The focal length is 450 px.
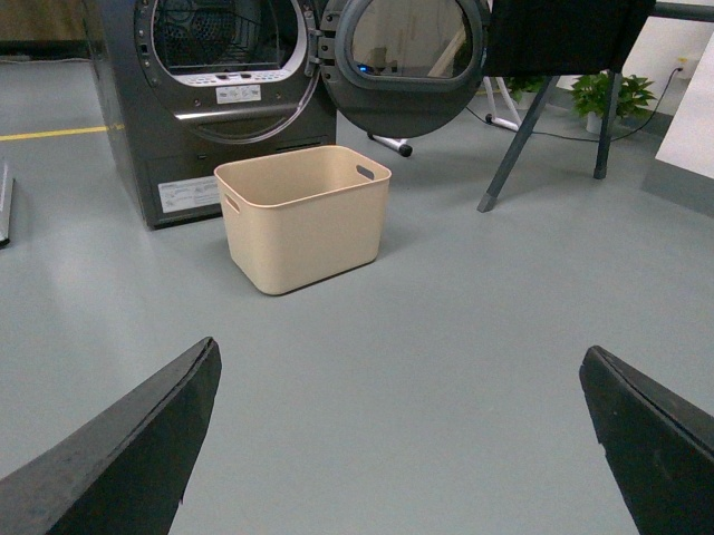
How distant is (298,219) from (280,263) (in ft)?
0.367

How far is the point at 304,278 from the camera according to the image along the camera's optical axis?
1064 millimetres

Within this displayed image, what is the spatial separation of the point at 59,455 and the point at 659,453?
98mm

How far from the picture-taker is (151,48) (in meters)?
1.021

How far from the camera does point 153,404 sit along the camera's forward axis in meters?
0.076

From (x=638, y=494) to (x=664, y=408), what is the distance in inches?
0.70

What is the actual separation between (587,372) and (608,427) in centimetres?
1.5

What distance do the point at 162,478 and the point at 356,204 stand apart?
0.992 meters

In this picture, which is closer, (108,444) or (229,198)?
(108,444)

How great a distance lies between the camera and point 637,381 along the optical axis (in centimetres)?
8.5

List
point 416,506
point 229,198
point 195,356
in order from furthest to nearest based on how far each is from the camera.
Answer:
point 229,198 → point 416,506 → point 195,356

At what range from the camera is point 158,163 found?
114.2cm

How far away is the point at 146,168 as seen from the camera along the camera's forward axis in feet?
3.719

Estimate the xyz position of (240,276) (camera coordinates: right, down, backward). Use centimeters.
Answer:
(-28.9, 0.6, -111.2)

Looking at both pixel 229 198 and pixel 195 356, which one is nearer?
pixel 195 356

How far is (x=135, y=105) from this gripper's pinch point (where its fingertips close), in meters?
1.173

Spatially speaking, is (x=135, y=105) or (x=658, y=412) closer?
(x=658, y=412)

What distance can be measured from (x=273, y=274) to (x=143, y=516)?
960 mm

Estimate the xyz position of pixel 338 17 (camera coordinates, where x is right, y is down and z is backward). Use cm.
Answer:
(-4.5, -66.3, -113.9)

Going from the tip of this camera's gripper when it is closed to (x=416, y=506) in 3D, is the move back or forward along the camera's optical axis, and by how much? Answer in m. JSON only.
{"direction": "forward", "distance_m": 0.532}

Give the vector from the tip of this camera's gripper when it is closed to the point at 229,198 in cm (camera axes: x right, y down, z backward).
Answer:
(-29.7, -18.9, -90.2)

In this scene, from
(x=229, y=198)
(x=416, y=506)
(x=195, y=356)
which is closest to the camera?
(x=195, y=356)

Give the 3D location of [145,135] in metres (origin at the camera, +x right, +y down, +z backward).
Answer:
(-0.522, -0.345, -1.096)

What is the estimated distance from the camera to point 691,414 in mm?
77

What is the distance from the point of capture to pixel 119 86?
102.3 centimetres

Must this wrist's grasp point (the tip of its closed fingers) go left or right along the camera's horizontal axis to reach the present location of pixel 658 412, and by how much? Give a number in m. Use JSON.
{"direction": "right", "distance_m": 0.043}

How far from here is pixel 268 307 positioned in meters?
1.019
